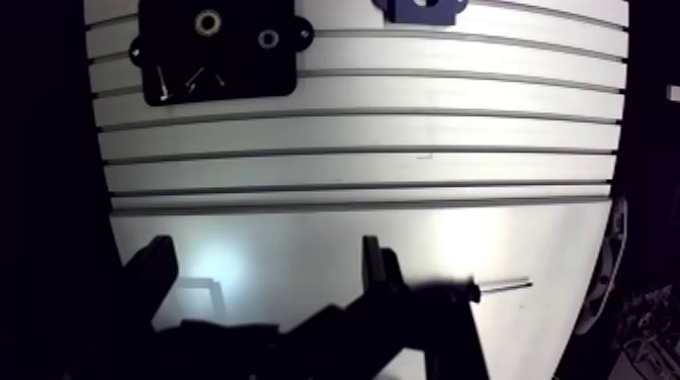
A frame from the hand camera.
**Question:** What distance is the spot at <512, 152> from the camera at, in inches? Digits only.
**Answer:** 19.8

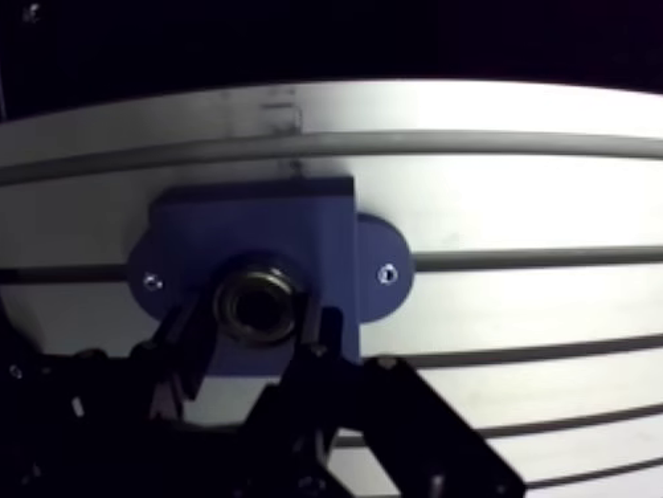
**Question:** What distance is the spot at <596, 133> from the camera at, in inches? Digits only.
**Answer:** 7.2

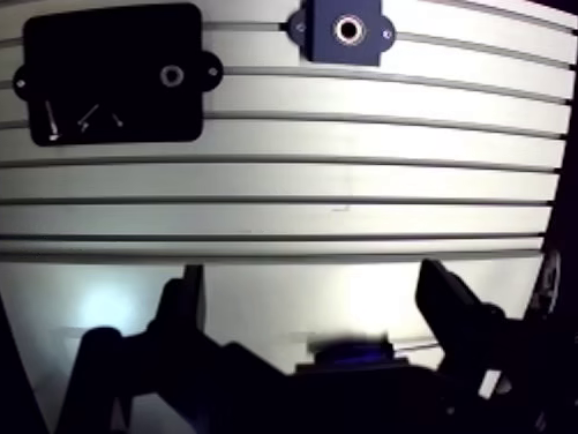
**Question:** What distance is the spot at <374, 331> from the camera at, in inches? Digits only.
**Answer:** 24.0

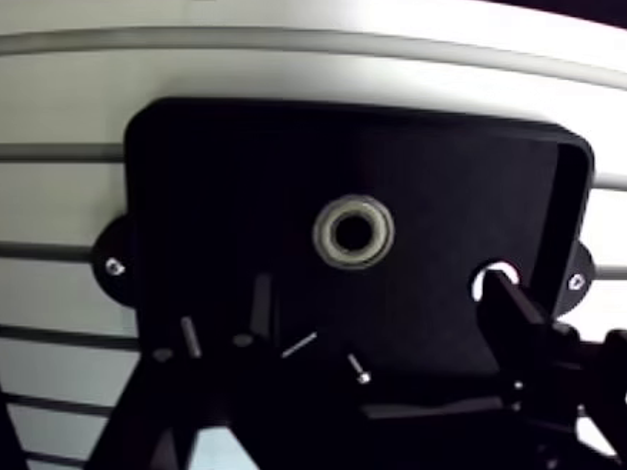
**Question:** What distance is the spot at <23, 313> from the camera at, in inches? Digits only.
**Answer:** 10.0

